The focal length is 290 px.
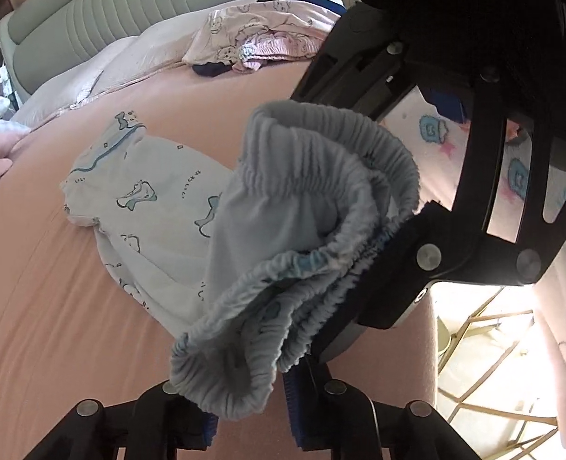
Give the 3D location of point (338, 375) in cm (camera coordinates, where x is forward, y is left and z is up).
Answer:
(11.4, -2.6, -6.3)

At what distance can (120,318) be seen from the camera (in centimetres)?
14.7

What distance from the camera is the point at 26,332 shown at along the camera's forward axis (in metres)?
0.15

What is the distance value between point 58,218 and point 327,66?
0.946 feet

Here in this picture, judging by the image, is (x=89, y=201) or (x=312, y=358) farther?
(x=89, y=201)

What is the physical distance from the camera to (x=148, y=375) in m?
0.12

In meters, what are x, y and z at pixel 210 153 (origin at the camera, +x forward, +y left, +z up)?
(0.239, 0.062, 0.067)

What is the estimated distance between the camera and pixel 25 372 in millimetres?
124

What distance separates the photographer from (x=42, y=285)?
0.18 metres

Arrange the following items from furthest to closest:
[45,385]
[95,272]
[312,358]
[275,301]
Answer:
[95,272], [45,385], [312,358], [275,301]

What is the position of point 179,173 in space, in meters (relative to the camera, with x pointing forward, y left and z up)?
(0.192, 0.072, 0.041)

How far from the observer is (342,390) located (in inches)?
2.94

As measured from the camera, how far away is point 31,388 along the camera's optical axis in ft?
0.38

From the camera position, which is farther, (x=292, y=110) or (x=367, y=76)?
(x=367, y=76)

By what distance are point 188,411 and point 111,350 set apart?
0.10 m

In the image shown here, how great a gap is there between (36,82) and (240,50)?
1.44 meters

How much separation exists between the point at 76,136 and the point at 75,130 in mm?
47

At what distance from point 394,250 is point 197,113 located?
304 millimetres

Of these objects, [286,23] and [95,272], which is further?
[286,23]

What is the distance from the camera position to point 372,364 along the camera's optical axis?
4.46 inches

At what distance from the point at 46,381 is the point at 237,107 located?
0.31m

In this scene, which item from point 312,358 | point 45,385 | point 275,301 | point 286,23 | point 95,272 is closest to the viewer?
point 275,301

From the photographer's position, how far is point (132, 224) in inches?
6.98
